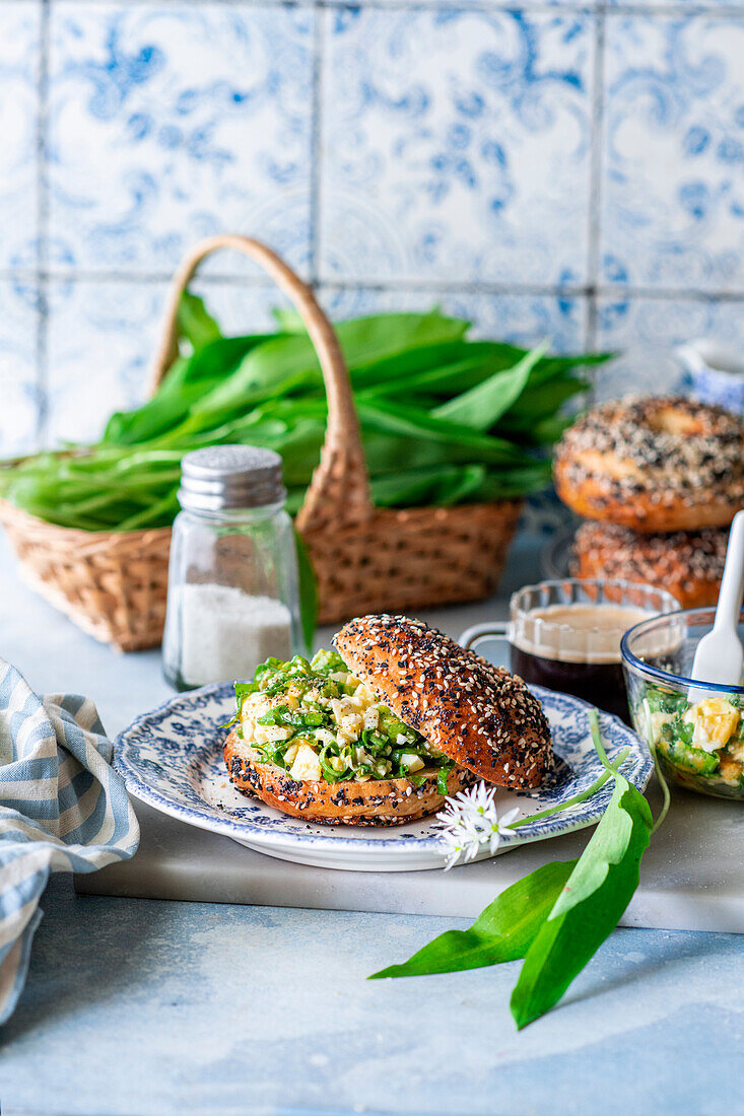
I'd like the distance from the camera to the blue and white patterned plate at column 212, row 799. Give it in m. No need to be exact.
About 0.74 m.
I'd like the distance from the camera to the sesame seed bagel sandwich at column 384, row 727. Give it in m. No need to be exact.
About 0.72 m.
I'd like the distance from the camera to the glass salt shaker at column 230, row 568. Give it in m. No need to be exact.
About 0.88 m.
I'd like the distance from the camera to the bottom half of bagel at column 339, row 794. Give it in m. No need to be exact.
About 0.70 m.
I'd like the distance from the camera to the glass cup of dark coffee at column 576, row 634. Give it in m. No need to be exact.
About 0.87 m.
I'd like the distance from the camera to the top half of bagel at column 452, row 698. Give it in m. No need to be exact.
About 0.71 m.
